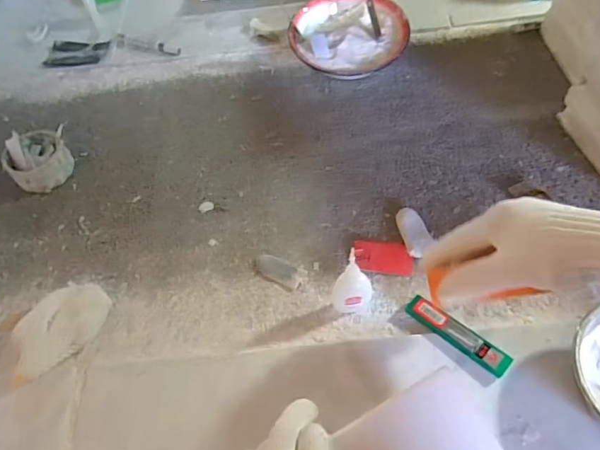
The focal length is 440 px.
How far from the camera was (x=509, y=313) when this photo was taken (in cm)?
49.0

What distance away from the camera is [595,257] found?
0.29 metres

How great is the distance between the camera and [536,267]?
314 millimetres

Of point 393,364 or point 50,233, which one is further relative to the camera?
point 50,233

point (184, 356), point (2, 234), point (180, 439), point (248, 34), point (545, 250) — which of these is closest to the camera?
point (545, 250)

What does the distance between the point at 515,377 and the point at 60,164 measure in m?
0.64

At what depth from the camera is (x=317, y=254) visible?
0.55m

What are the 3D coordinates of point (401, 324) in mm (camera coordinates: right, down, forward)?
(112, 110, 485)

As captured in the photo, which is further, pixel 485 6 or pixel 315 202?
pixel 485 6

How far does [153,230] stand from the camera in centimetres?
58.6

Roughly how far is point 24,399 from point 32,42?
0.69 meters

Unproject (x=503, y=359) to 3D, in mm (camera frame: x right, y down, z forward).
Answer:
(203, 134, 439)

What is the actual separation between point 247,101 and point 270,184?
18.1cm

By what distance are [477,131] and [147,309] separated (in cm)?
52.2

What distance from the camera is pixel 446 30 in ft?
2.65

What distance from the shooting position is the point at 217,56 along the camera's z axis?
796mm

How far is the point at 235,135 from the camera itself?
0.68 meters

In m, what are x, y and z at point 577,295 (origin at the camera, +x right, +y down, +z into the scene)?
(0.304, 0.078, 0.489)

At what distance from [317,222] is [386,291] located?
0.432 ft

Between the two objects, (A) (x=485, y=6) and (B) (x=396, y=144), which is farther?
(A) (x=485, y=6)

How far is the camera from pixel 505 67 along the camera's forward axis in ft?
2.43

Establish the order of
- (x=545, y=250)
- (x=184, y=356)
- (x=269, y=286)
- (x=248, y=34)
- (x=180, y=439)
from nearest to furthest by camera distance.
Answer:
(x=545, y=250) < (x=180, y=439) < (x=184, y=356) < (x=269, y=286) < (x=248, y=34)

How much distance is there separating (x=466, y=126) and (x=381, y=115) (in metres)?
0.13
